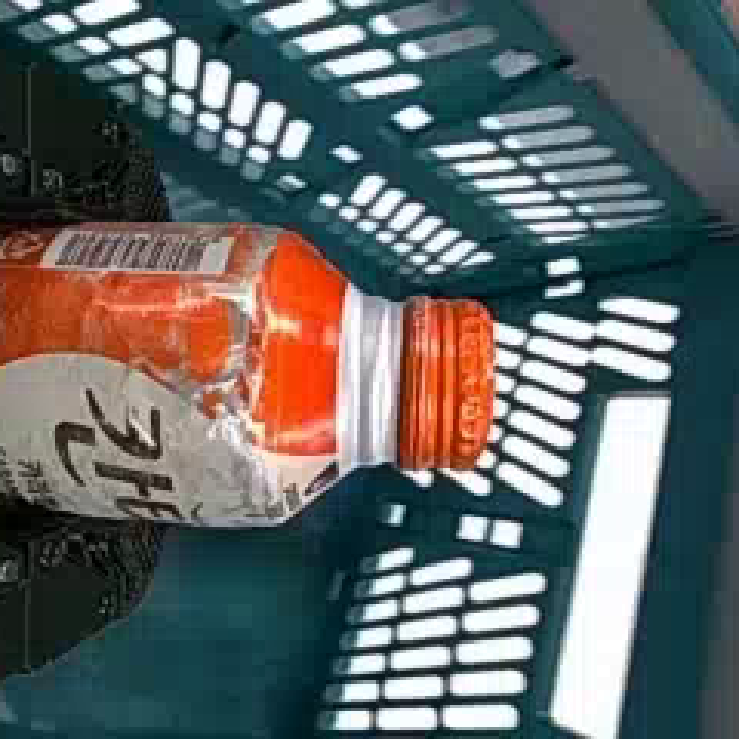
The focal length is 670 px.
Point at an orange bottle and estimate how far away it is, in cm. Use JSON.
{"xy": [124, 371], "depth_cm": 13.0}
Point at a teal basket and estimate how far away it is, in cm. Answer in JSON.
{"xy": [558, 592], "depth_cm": 28.7}
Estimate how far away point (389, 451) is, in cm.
15.2
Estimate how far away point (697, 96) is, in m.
0.218
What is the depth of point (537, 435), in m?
0.330
